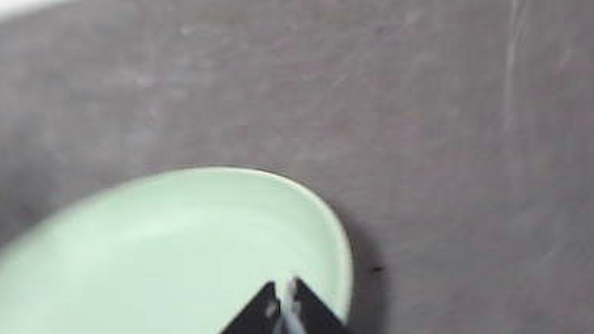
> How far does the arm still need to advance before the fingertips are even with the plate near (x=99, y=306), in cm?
18.0 centimetres.
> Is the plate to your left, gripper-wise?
Yes.
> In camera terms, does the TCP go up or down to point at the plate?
Down.
